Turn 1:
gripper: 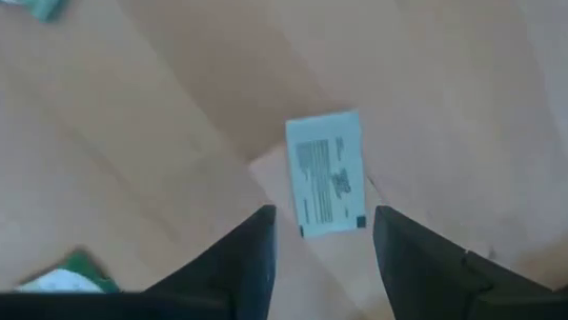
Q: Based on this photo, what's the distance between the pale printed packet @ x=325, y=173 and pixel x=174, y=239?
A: approx 91 millimetres
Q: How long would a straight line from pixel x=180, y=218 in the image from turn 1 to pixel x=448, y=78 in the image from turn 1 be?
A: It comes to 161 millimetres.
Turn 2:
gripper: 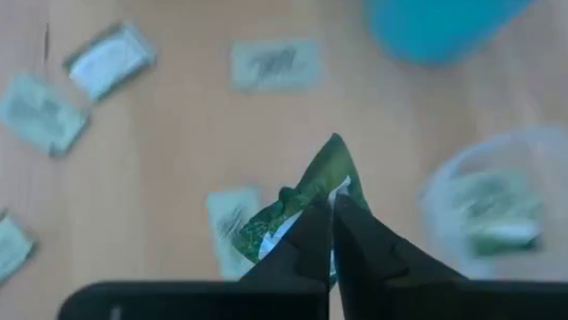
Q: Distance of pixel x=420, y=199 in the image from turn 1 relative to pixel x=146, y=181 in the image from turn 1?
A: Straight line: 151 millimetres.
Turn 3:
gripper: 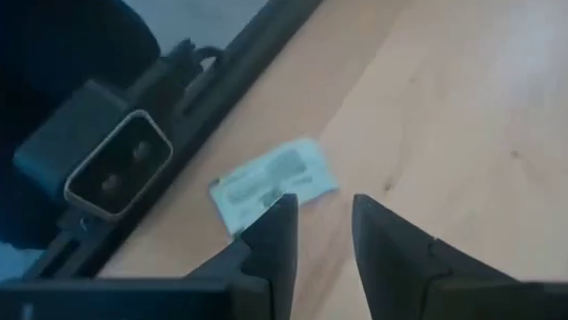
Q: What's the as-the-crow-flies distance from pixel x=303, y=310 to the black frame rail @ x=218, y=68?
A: Best guess: 129 millimetres.
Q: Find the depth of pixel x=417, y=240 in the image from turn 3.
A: Maybe 74 millimetres.
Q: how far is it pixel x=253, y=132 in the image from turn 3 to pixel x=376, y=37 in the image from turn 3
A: ~98 millimetres
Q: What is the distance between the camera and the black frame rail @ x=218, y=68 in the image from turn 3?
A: I'd say 185 millimetres.
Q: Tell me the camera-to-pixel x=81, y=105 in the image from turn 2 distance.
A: Looks like 223 millimetres.
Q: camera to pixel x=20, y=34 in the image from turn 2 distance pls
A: Approximately 230 millimetres.
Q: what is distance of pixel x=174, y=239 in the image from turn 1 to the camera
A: Depth: 190 millimetres.
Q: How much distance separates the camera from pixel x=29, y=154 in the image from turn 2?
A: 215 millimetres, roughly.
